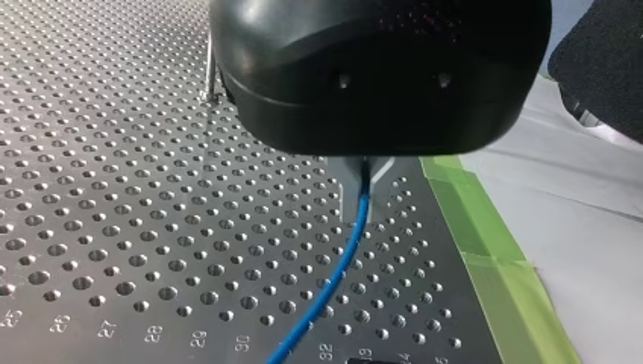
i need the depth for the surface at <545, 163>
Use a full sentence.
Along the camera's viewing axis, the surface at <545, 163> is 48 centimeters out.

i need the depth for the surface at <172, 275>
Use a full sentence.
Along the camera's viewing axis, the surface at <172, 275> is 24 centimeters out.

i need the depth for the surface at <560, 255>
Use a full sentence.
Along the camera's viewing axis, the surface at <560, 255> is 34 centimeters out.

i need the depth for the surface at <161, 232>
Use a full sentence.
Along the camera's viewing axis, the surface at <161, 232> is 26 centimeters out.

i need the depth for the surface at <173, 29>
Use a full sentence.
Along the camera's viewing axis, the surface at <173, 29> is 55 centimeters out.

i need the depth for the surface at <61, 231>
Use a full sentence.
Along the camera's viewing axis, the surface at <61, 231> is 25 centimeters out.

